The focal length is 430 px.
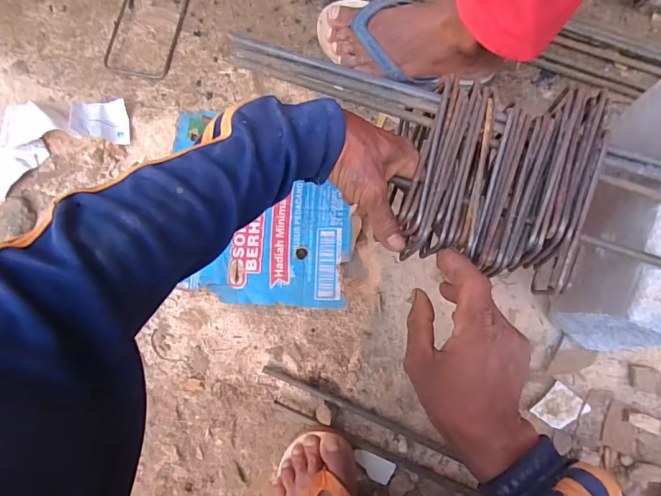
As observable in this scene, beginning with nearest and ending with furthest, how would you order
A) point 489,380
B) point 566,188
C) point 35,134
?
1. point 489,380
2. point 566,188
3. point 35,134

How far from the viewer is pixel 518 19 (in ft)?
1.353

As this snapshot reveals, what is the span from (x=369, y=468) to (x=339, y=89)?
0.435 metres

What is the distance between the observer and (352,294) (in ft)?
1.821

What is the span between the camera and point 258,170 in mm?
287

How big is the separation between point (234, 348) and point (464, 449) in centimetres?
33.8

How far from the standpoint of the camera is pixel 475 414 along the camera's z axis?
0.934 ft

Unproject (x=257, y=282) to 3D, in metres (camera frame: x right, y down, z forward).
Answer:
(-0.092, 0.044, 0.530)

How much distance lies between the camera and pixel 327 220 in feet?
1.769

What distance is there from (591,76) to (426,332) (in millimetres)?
464

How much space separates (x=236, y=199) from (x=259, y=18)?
455mm

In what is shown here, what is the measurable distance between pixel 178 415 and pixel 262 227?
26.3cm

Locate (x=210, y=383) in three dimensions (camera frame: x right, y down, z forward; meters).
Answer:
(-0.155, 0.175, 0.546)

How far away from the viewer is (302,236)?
0.538m

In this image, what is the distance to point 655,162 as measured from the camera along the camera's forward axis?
1.164 feet

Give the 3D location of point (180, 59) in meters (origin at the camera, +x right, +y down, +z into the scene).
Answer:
(-0.219, -0.274, 0.622)

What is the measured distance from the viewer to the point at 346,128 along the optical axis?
31.5 cm

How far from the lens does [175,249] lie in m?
0.267

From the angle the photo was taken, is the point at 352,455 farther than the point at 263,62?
Yes

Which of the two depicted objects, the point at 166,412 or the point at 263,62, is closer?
the point at 263,62

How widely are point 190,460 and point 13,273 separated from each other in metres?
0.416

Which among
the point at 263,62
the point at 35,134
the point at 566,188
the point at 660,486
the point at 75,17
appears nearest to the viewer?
the point at 566,188
